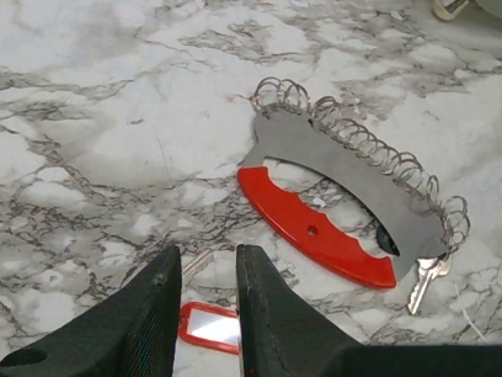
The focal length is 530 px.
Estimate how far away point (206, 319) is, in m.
0.288
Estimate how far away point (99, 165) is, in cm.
32.0
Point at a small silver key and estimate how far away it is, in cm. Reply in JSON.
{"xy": [434, 269], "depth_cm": 33.6}
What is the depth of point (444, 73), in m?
0.426
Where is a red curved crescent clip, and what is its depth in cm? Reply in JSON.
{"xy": [297, 221], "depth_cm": 32.6}
